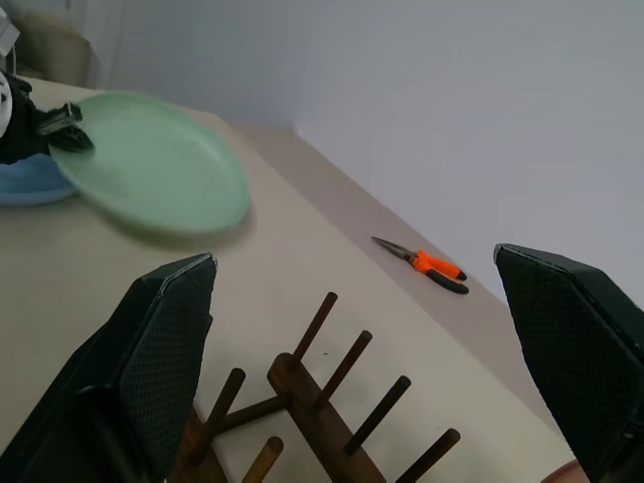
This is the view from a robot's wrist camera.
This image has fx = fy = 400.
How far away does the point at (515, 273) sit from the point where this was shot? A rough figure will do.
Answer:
around 9 centimeters
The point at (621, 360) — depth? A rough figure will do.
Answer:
around 6 centimeters
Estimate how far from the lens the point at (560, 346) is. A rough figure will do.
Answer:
around 7 centimeters
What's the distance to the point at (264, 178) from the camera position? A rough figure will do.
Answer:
around 63 centimeters
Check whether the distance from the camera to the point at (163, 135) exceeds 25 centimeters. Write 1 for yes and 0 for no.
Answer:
1
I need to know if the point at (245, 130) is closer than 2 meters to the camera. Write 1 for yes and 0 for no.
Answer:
1
